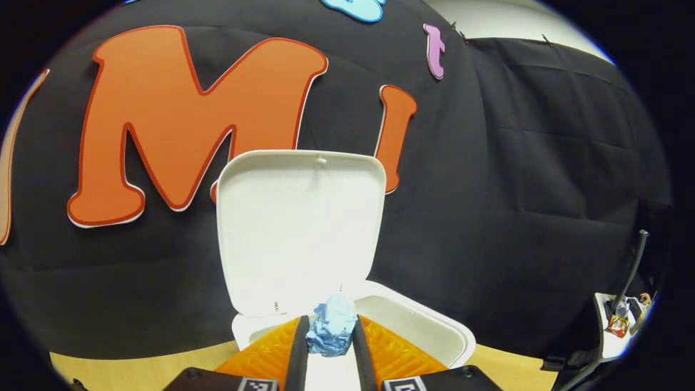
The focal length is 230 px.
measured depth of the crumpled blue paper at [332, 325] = 10.6 cm
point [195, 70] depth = 20.9 cm
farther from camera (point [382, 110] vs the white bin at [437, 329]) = point [382, 110]
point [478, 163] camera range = 76.8 cm
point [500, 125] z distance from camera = 68.6 cm
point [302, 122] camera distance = 35.8 cm
